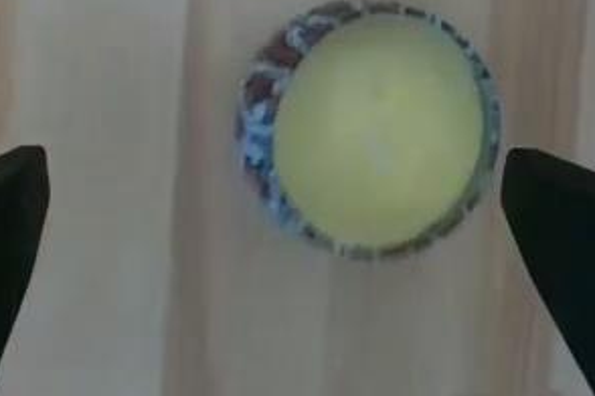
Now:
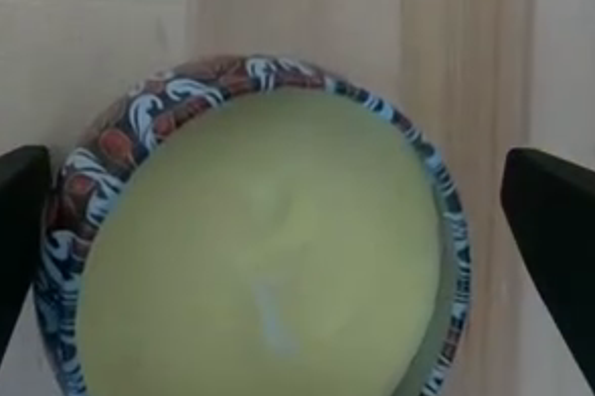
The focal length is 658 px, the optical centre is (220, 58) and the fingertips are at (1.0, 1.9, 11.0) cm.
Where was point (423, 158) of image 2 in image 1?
[477, 72]
